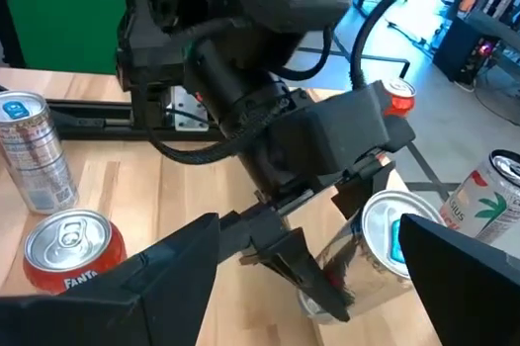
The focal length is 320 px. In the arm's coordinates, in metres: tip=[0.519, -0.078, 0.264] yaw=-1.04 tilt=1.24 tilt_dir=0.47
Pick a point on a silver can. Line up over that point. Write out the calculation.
Silver can: at (14, 112)
Spot straight below the gripper: below the image
Gap right in the image ≈ -0.248 m
Gap up in the image ≈ 0.190 m
Image right, in the arm's axes = (cos(yaw), sin(yaw)) = (cos(-1.04), sin(-1.04)) = (0.506, -0.862)
Image up, in the arm's axes = (-sin(yaw), cos(yaw)) = (0.862, 0.506)
Move = gap right × image right + gap up × image up = -0.248 × (0.506, -0.862) + 0.190 × (0.862, 0.506) = (0.038, 0.310) m
Target = tip + move = (0.519, -0.078) + (0.038, 0.310) = (0.557, 0.232) m
Length of the move = √(0.038² + 0.310²) = 0.312 m
Lined up already (within 0.02 m)? 0.312 ≥ 0.02, so no
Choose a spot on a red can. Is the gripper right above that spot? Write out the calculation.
Red can: at (75, 245)
Spot straight below the gripper: below the image
Gap right in the image ≈ -0.141 m
Gap up in the image ≈ 0.070 m
Image right, in the arm's axes = (cos(yaw), sin(yaw)) = (cos(-1.04), sin(-1.04)) = (0.506, -0.862)
Image up, in the arm's axes = (-sin(yaw), cos(yaw)) = (0.862, 0.506)
Move = gap right × image right + gap up × image up = -0.141 × (0.506, -0.862) + 0.070 × (0.862, 0.506) = (-0.011, 0.157) m
Target = tip + move = (0.519, -0.078) + (-0.011, 0.157) = (0.508, 0.079) m
Length of the move = √((-0.011)² + 0.157²) = 0.157 m
Lined up (within 0.02 m)? 0.157 ≥ 0.02, so no
